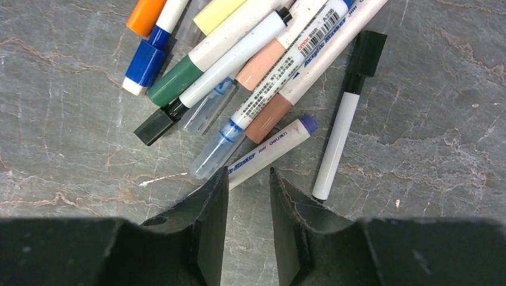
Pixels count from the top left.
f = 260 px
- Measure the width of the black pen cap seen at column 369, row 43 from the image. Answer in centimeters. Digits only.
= 1.4
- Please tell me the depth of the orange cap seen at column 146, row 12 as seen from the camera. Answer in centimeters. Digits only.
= 13.8
